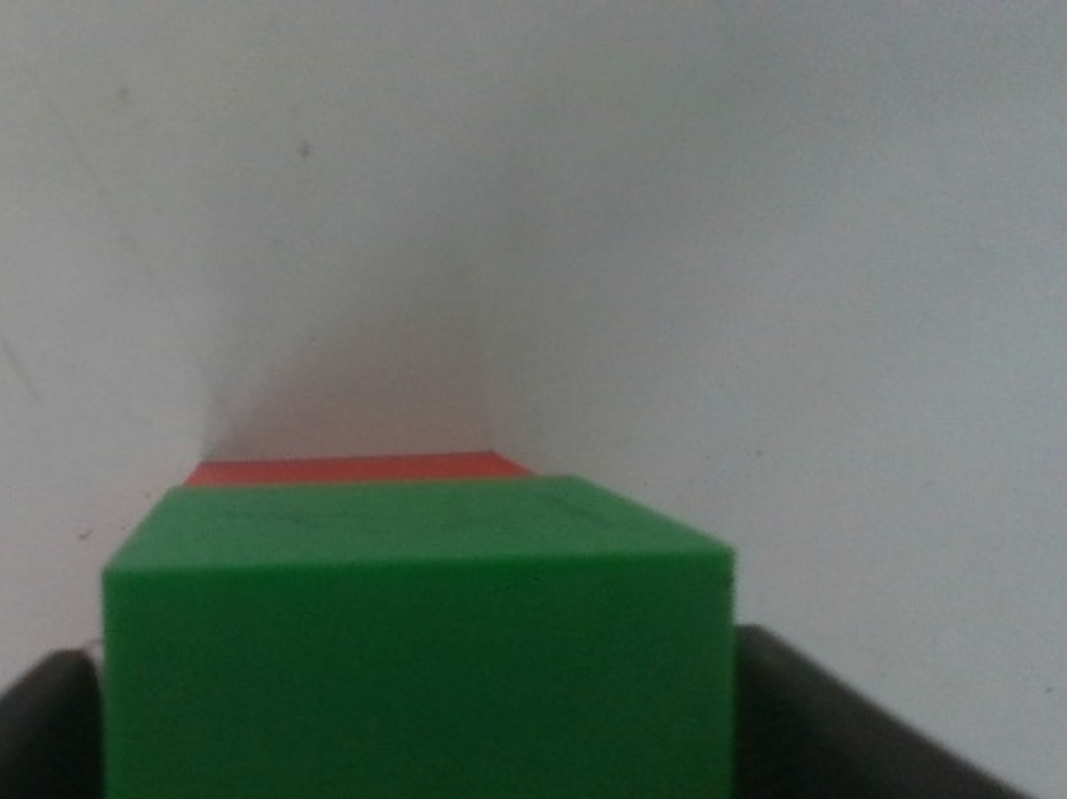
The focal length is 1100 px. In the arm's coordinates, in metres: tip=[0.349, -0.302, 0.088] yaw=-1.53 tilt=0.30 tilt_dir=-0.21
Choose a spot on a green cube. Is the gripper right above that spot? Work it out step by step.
Green cube: pixel (421, 669)
Going straight down, the gripper lands at: (420, 706)
Gap right in the picture: about -0.003 m
Gap up in the picture: about 0.014 m
Picture right, in the arm's axes = (cos(yaw), sin(yaw)) = (cos(-1.53), sin(-1.53)) = (0.041, -0.999)
Picture up, in the arm's axes = (-sin(yaw), cos(yaw)) = (0.999, 0.041)
Move = gap right * picture right + gap up * picture up = -0.003 * (0.041, -0.999) + 0.014 * (0.999, 0.041) = (0.014, 0.004) m
Target = tip + move = (0.349, -0.302) + (0.014, 0.004) = (0.363, -0.298) m
Length of the move = sqrt(0.014^2 + 0.004^2) = 0.015 m
Lined up (within 0.02 m)? 0.015 < 0.02, so yes
